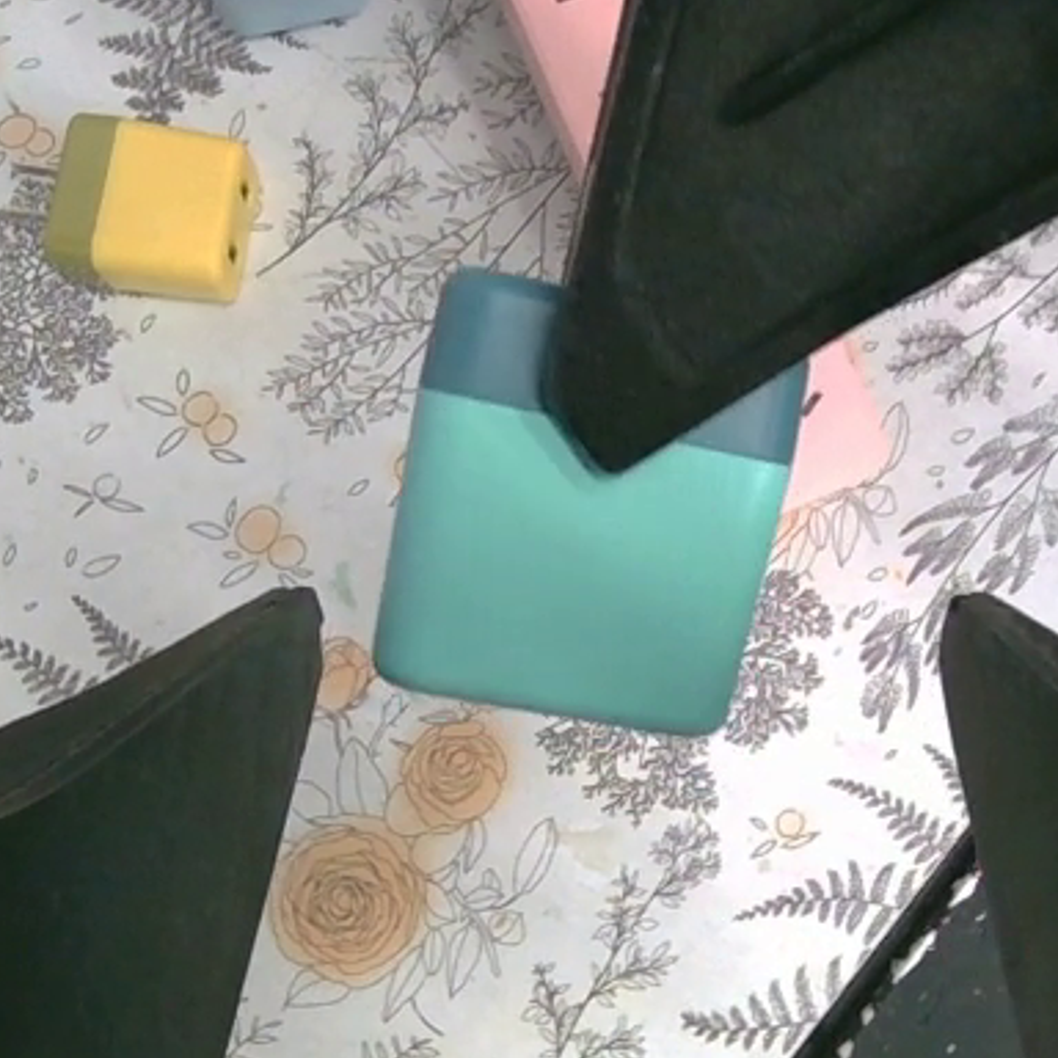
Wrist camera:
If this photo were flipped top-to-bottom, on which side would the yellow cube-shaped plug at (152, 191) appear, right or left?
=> left
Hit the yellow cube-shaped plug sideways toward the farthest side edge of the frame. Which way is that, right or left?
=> right
